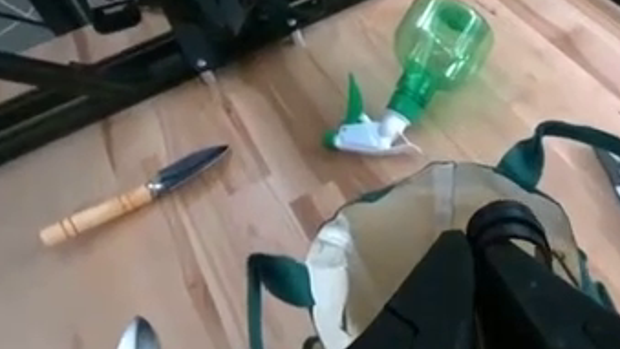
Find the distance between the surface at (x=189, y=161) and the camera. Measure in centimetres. 59.8
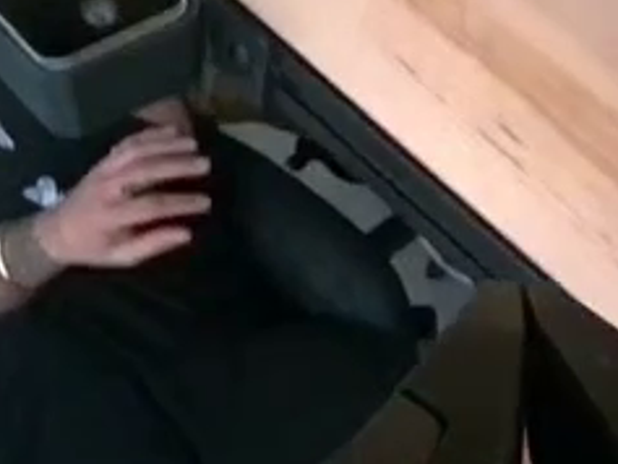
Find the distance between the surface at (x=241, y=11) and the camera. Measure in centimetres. 24.5
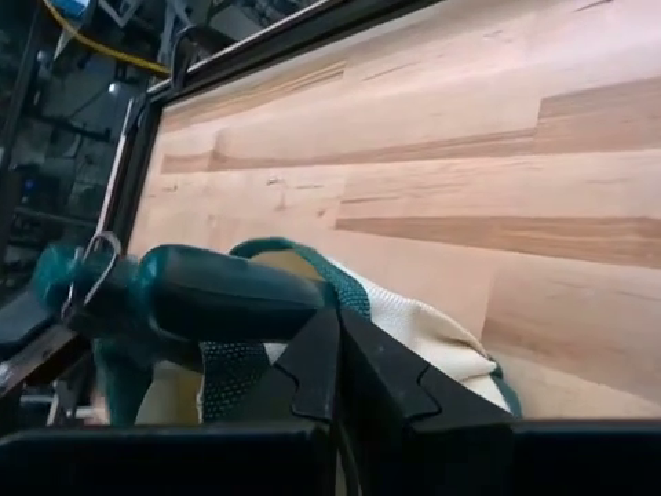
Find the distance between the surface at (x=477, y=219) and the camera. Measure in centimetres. 21.7
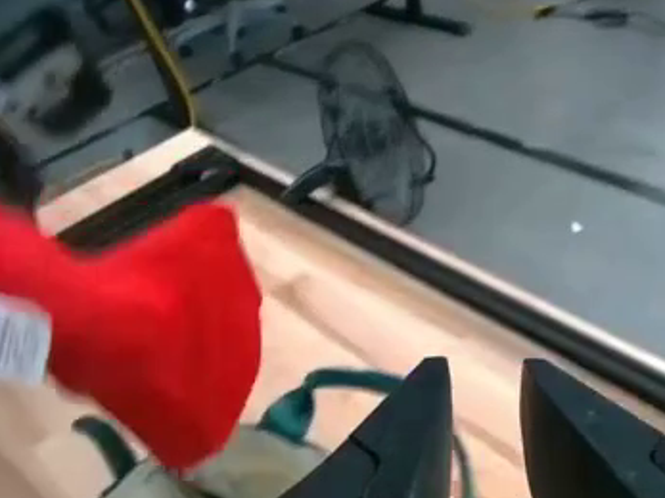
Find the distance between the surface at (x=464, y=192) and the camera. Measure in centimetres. 213.2
